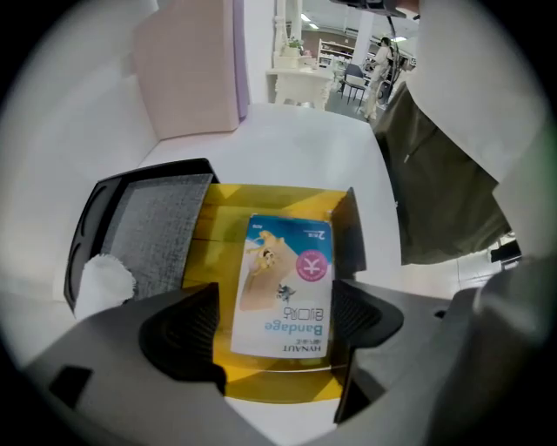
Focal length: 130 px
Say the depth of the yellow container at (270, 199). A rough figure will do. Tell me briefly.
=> That's 15 centimeters.
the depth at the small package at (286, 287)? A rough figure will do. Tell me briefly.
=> The camera is 12 centimeters from the small package at (286, 287).
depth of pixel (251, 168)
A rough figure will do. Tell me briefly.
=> I'd estimate 20 centimeters.
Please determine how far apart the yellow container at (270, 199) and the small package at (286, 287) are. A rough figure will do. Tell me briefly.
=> Straight line: 10 centimeters.
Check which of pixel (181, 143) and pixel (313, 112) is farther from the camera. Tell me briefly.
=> Pixel (313, 112) is further.
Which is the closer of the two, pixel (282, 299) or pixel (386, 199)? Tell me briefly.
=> Pixel (282, 299) is the nearer one.
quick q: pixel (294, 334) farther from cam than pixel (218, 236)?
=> Nope.
